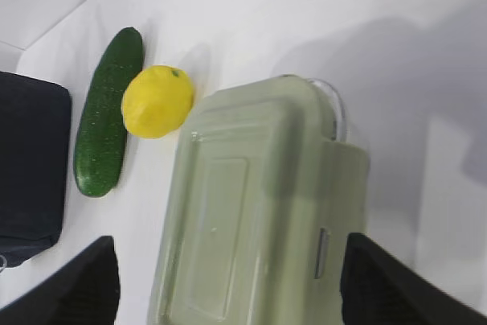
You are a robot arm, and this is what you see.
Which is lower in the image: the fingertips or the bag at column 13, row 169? The fingertips
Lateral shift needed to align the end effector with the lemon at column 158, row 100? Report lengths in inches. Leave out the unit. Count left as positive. 1.8
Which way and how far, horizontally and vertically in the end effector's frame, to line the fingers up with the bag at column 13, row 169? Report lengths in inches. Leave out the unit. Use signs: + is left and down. 9.3, 4.0
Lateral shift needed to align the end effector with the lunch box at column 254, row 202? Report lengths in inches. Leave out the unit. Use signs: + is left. -0.4
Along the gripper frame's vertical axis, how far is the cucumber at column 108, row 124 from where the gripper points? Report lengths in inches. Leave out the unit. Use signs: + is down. 1.3
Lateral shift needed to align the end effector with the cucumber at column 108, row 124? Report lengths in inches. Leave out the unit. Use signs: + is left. 4.2
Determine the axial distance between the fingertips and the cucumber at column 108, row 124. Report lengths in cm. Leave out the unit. 26.1
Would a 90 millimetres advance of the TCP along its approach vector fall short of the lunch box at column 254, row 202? No
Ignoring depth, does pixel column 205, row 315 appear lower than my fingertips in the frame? Yes
